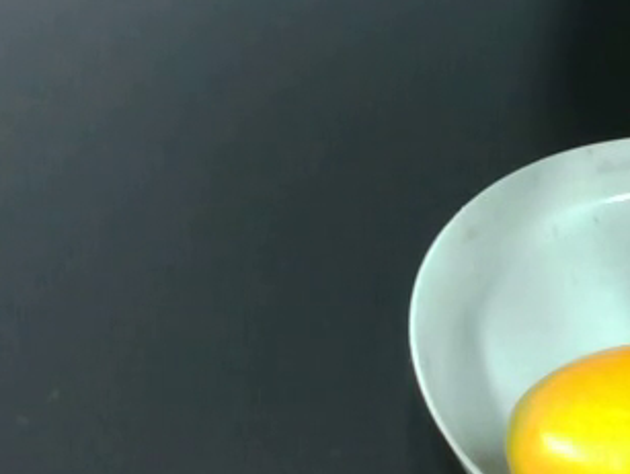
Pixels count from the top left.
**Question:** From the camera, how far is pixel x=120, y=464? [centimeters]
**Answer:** The range from the camera to pixel x=120, y=464 is 32.6 centimeters.

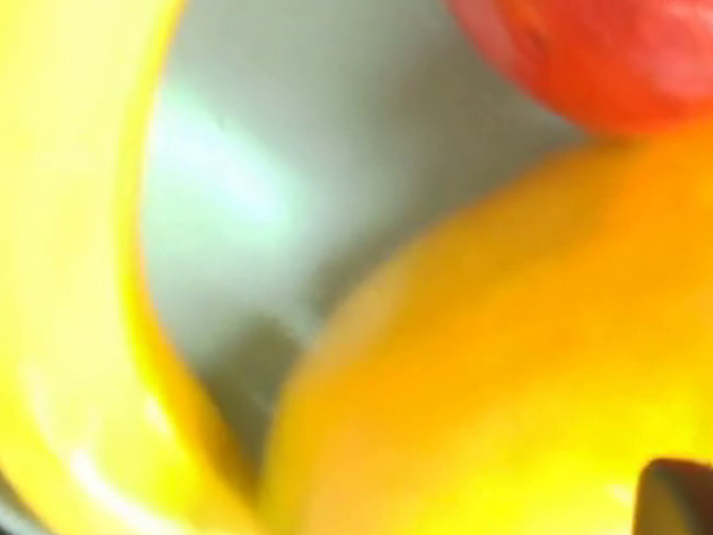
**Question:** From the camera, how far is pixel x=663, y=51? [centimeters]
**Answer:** The range from the camera to pixel x=663, y=51 is 17.1 centimeters.

